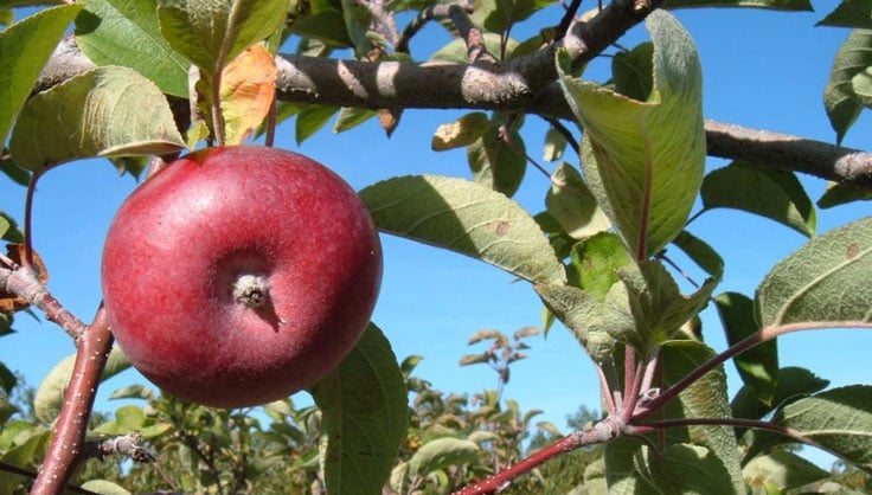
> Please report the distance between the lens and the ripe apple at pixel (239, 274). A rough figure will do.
about 38 centimeters
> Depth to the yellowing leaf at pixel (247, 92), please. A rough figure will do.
about 41 centimeters
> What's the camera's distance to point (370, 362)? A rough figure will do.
about 47 centimeters
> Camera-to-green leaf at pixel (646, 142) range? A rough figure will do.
about 35 centimeters
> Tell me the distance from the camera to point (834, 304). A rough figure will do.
about 42 centimeters
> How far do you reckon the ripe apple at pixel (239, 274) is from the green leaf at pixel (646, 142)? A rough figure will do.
about 12 centimeters
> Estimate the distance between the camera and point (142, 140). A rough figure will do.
about 40 centimeters
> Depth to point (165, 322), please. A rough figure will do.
about 37 centimeters
